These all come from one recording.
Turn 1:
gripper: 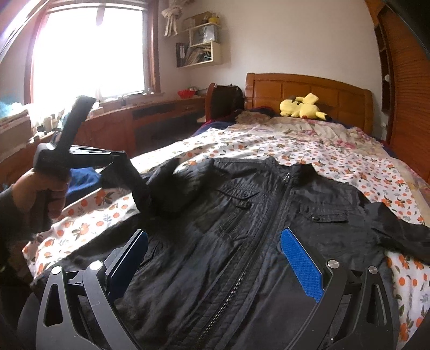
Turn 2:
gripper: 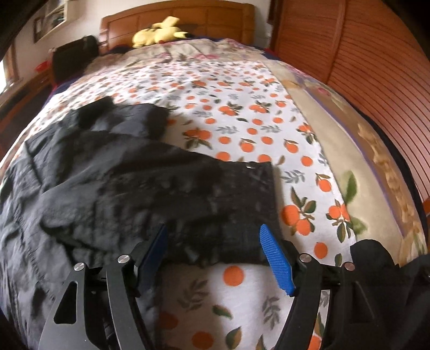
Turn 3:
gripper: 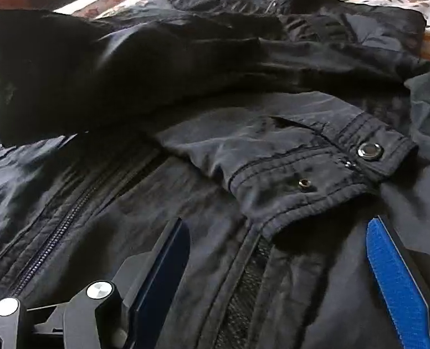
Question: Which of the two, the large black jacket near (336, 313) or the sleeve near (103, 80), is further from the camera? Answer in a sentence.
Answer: The sleeve is further.

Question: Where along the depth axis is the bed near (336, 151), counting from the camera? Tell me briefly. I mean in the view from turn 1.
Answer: Around 697 millimeters.

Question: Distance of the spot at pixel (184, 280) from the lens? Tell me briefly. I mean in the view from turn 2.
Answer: About 137 millimeters from the camera.

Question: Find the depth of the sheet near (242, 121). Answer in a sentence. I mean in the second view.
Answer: I'd estimate 296 millimeters.

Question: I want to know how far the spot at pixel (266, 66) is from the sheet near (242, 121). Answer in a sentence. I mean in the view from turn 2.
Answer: My estimate is 409 millimeters.

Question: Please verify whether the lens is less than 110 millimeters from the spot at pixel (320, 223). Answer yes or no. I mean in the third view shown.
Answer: No.

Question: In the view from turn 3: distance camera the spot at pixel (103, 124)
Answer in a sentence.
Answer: It's roughly 294 millimeters from the lens.

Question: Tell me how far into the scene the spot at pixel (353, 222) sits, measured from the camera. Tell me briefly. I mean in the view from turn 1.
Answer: 249 millimeters from the camera.

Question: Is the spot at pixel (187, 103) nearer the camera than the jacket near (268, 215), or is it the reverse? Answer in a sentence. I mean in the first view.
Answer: The closer one is the jacket near (268, 215).

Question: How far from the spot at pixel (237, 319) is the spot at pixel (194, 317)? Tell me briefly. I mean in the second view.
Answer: 40 millimeters

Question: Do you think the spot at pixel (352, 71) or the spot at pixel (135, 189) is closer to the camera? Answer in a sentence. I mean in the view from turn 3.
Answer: It's the spot at pixel (135, 189).

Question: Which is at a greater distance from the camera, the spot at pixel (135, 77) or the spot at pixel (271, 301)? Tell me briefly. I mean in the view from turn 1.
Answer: Probably the spot at pixel (135, 77).

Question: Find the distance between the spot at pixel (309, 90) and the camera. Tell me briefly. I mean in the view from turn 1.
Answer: About 1326 millimeters from the camera.

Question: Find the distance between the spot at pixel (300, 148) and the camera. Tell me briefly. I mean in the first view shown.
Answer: Roughly 735 millimeters.

